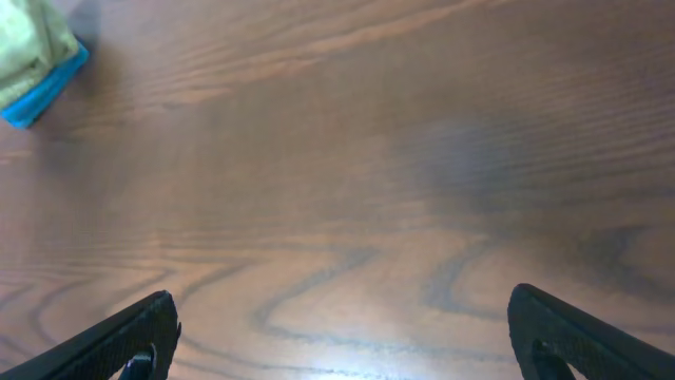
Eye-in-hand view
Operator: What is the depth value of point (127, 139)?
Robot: 40.1 cm.
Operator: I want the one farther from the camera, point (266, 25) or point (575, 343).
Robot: Point (266, 25).
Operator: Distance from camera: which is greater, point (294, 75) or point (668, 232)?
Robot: Point (294, 75).
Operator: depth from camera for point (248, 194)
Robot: 30.8 cm.
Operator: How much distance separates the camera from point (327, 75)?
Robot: 30.9 cm.
